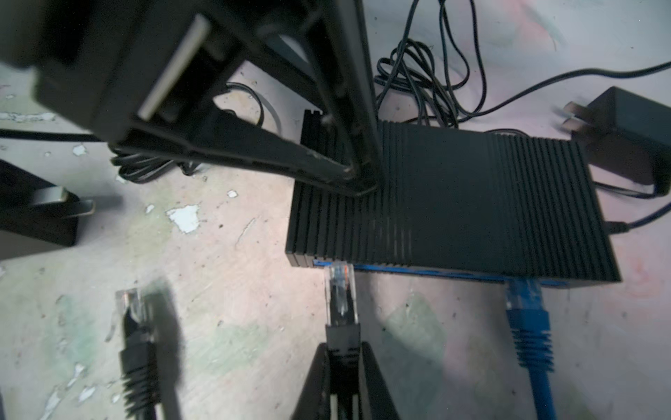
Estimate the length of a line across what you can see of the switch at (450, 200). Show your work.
Actual size ≈ 13.9 cm
Edges: (294, 190), (601, 210)
Size in the image = sqrt((601 - 294)^2 + (210 - 190)^2) = 308 px
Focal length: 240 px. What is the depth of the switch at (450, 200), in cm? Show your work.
Depth = focal length * actual size / size in the image = 240 * 13.9 / 308 = 10.8 cm
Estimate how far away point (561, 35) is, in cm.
19.4
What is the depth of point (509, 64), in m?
0.178
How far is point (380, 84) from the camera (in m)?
0.159
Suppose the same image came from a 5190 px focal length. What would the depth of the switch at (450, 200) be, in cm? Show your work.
Depth = focal length * actual size / size in the image = 5190 * 13.9 / 308 = 234.2 cm
